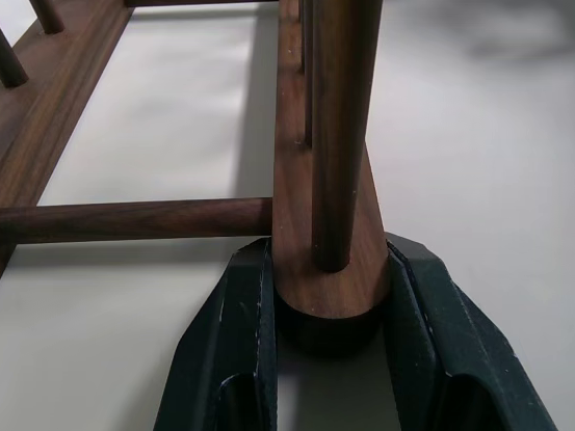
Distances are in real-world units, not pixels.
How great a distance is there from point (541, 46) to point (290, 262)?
0.564ft

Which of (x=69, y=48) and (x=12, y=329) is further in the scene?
(x=69, y=48)

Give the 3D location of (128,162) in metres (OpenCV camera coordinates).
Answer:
(-0.056, -0.019, 0.144)

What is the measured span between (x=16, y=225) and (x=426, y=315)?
98 millimetres

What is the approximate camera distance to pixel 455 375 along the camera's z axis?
5.9 cm

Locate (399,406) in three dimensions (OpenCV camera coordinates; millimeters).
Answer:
(21, 35, 75)

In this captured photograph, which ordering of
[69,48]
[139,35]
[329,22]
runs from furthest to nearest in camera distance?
[139,35]
[69,48]
[329,22]

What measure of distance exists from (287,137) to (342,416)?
0.226 feet

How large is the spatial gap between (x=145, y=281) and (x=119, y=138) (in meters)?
0.069

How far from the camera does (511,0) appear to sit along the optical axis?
21.1 centimetres

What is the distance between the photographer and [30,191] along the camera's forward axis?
124 millimetres

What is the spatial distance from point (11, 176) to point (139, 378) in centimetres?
7.1

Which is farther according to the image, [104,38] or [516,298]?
[104,38]

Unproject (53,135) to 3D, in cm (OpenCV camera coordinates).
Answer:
(-8.2, -2.8, 14.2)

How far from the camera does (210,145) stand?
0.146 m

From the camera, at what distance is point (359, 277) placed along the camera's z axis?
0.081m

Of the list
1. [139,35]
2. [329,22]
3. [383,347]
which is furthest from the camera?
[139,35]

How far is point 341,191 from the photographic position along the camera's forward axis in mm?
71

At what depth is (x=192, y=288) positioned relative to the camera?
0.108m

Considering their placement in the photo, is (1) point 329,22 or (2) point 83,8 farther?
(2) point 83,8

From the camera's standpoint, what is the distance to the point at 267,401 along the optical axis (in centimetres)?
6.4

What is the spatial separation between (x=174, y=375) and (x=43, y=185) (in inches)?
4.17

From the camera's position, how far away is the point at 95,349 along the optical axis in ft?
0.320
